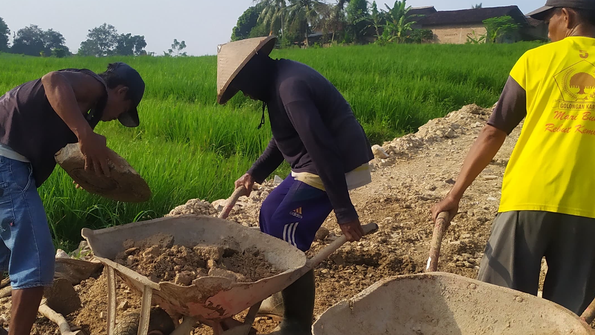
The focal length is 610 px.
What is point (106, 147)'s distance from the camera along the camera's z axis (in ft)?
7.82

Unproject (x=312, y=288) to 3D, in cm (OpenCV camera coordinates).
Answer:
(7, 58, 293)

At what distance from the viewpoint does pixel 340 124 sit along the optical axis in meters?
2.89

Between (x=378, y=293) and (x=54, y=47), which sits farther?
(x=54, y=47)

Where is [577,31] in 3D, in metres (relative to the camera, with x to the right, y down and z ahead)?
(1.02, -0.50, 2.37)

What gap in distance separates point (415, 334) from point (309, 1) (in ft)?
157

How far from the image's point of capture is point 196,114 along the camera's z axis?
776 cm

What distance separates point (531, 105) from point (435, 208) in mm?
524

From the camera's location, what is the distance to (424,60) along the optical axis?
17.4 metres

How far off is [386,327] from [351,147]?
0.98 meters

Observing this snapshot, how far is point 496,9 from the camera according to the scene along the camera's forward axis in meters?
42.6

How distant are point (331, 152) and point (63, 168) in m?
1.20

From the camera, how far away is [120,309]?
3105 mm

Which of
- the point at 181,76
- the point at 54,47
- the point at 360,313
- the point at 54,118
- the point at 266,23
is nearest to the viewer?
the point at 360,313

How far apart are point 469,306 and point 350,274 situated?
170 cm

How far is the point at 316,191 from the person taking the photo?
2.86 m

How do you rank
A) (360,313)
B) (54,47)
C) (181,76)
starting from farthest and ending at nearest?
(54,47), (181,76), (360,313)

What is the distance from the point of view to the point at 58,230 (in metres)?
4.27

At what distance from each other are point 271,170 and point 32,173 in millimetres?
1237

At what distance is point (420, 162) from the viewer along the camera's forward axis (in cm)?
754

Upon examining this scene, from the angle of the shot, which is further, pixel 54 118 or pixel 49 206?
pixel 49 206

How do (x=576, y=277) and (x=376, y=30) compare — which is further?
(x=376, y=30)

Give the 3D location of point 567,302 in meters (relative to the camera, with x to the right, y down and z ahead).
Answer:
(1.00, 0.51, 2.38)
